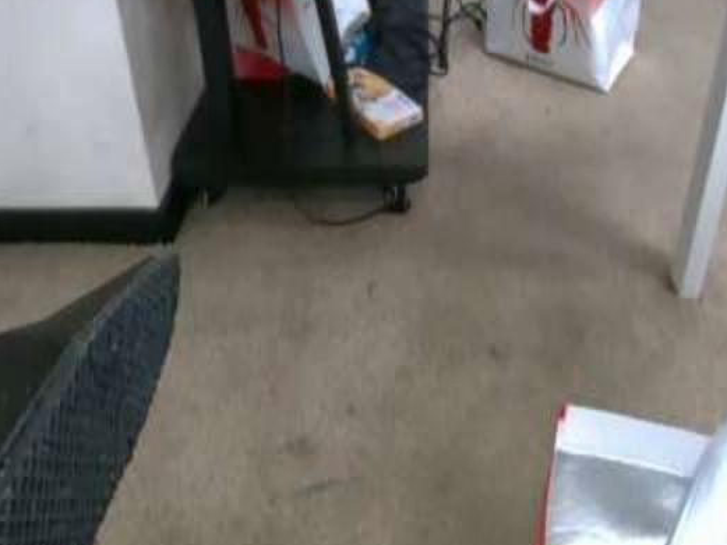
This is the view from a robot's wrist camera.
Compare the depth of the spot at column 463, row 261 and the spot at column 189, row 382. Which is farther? the spot at column 463, row 261
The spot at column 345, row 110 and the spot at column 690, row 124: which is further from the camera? the spot at column 690, row 124
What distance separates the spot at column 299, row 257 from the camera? approx. 106.0 cm
